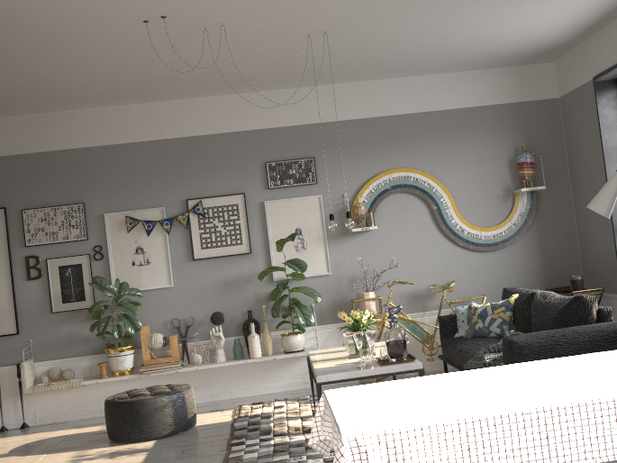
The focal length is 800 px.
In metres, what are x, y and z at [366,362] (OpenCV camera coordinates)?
(0.41, 0.92, 5.61)

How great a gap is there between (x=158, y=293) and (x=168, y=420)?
1794 mm

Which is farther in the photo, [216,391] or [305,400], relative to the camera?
[216,391]

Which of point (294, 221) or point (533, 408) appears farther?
point (294, 221)

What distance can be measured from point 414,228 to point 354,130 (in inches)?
46.1

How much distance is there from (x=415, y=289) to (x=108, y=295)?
2981 mm

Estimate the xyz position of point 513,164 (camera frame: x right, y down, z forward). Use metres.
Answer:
(2.12, -0.69, 8.13)

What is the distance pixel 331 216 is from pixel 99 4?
225 cm

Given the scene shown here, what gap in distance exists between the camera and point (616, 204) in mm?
7156

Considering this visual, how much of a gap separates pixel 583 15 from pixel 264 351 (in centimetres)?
429

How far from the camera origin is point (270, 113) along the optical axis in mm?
8036

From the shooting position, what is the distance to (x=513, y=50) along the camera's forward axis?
7456 millimetres

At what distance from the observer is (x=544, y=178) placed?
8.13 meters

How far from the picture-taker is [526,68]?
816 cm

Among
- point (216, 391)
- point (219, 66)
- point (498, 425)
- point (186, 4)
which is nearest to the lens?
point (498, 425)

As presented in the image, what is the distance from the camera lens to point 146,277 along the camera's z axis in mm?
7908

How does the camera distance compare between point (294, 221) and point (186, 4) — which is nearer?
point (186, 4)

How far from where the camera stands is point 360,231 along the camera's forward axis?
26.4 feet

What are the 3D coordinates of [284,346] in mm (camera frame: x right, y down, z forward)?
(-231, 1106, 7715)

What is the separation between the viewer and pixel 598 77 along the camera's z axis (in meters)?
7.09

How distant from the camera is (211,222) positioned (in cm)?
795

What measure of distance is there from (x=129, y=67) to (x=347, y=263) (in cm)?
289

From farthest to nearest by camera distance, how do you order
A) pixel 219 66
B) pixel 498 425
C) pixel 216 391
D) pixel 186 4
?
pixel 216 391 → pixel 219 66 → pixel 186 4 → pixel 498 425
